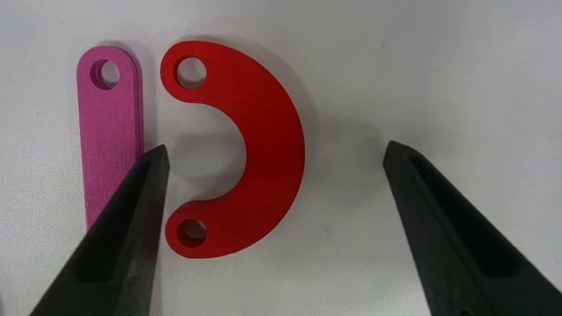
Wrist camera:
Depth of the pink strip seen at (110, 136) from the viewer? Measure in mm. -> About 114 millimetres.
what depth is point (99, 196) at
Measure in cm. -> Roughly 11.8 centimetres from the viewpoint.
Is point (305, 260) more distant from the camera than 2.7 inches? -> yes
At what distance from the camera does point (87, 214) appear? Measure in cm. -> 12.0 centimetres, roughly.
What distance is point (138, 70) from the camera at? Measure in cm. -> 11.4 centimetres, roughly.
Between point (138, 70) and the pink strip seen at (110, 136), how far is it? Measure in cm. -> I get 2.2 centimetres.
